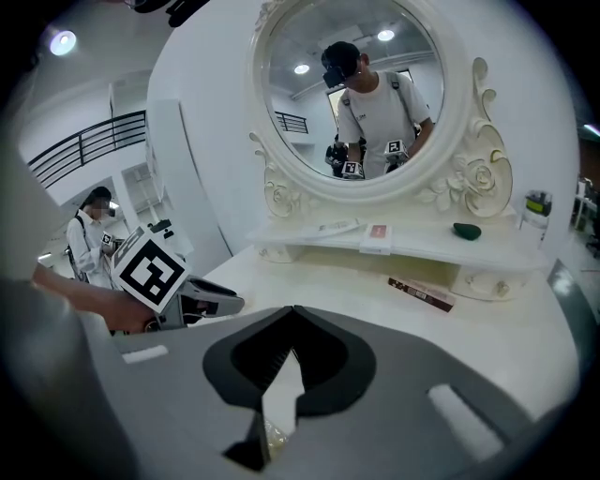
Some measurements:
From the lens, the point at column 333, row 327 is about 7.1 cm away.
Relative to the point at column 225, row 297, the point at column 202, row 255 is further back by 75.8 cm.
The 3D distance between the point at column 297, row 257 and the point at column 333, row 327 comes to 36.1 cm.
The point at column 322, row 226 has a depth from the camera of 36.1 cm.
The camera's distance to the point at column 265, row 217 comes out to 62.6 cm.
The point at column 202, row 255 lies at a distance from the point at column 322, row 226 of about 100.0 cm.
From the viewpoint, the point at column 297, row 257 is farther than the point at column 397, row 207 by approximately 16.0 cm.
